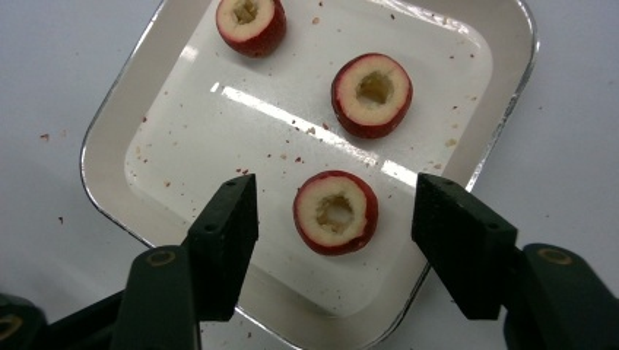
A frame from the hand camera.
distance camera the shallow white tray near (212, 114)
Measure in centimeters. 14.7
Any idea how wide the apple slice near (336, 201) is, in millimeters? 29
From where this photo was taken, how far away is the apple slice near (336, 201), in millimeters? 114
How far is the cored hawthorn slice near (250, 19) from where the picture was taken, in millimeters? 134
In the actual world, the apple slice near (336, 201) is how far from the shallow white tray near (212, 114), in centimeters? 7.4
